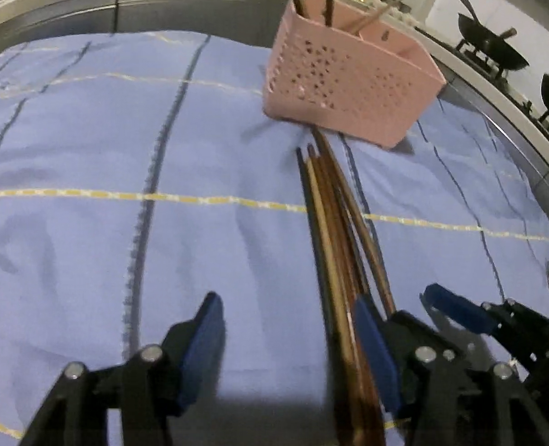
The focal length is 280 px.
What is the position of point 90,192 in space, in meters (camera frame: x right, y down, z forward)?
(-0.120, -0.021, 0.153)

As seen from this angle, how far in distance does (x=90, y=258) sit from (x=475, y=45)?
3.553 feet

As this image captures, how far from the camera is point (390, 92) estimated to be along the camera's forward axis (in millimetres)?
226

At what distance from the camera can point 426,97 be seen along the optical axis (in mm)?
228

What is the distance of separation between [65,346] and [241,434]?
10.0 cm

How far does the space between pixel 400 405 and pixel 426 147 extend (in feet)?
1.166

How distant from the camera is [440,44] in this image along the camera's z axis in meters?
0.606

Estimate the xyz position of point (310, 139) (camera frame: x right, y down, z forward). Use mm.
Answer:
(32, -77, 249)

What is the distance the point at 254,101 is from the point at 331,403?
262 millimetres

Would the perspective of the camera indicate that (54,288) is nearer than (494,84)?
Yes

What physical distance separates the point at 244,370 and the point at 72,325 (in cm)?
9.4

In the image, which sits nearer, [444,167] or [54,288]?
[54,288]

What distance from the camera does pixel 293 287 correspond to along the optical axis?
0.161 meters

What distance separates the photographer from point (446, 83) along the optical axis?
1.996 ft

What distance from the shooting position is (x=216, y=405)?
113mm

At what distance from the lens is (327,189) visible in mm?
212

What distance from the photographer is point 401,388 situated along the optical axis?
0.061m

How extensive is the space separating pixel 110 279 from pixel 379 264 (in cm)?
17.4

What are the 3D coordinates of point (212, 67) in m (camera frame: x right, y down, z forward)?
(-0.074, -0.181, 0.284)

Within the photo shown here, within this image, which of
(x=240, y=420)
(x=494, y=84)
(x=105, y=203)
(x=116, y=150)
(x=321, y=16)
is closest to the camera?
(x=240, y=420)

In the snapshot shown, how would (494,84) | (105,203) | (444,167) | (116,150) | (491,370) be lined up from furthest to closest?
1. (494,84)
2. (444,167)
3. (116,150)
4. (105,203)
5. (491,370)

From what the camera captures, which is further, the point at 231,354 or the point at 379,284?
the point at 379,284

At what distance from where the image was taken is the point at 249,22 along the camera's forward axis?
56.3 cm
